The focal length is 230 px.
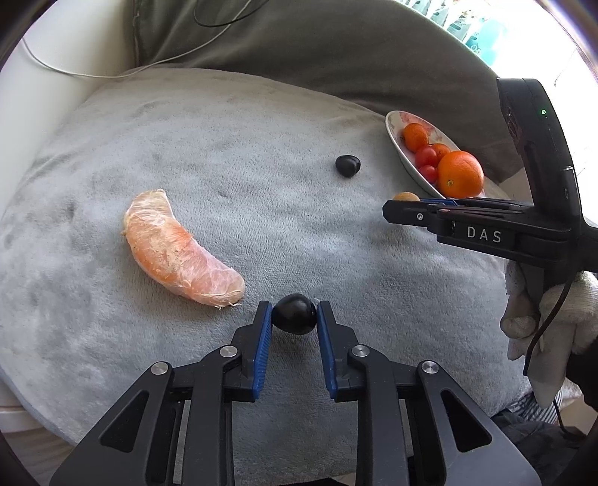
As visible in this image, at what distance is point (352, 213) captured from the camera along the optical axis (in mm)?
188

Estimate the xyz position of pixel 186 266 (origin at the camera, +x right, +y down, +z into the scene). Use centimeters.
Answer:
(-6.0, 1.0, 11.7)

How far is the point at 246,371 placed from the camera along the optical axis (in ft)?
0.223

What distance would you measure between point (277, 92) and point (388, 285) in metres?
0.264

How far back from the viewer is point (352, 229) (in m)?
0.182

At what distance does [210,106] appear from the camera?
210 millimetres

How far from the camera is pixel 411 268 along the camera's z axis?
0.176m

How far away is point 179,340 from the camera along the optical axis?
11.4 cm

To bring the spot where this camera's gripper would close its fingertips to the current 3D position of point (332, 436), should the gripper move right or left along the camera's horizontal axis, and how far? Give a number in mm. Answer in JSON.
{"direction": "right", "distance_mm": 24}

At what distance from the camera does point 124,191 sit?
5.70 inches

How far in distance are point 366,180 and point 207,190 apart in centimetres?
14.8

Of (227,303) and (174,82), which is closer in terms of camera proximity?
(227,303)

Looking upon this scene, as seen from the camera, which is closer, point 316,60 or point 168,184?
point 168,184

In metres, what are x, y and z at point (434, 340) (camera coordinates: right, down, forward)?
(0.114, 0.075, 0.152)

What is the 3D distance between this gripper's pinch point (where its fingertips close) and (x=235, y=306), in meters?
0.035

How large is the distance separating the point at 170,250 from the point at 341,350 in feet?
0.335

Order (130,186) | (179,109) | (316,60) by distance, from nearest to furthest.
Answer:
(130,186) → (179,109) → (316,60)

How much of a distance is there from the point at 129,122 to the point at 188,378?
0.259 metres

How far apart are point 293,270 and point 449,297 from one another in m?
0.149

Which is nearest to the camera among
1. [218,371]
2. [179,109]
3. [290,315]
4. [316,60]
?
[218,371]

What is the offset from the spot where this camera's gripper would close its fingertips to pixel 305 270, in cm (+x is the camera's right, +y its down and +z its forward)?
(0.7, -2.0, 2.3)

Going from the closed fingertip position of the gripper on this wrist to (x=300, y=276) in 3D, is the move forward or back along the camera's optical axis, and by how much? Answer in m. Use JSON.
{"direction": "forward", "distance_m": 0.021}

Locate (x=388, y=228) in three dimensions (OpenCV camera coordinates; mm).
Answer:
(84, -18, 192)

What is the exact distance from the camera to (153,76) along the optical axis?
0.220 metres

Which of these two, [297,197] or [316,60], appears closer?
[297,197]

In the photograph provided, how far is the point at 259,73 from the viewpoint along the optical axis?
0.921ft

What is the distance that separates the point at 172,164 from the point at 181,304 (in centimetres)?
12.0
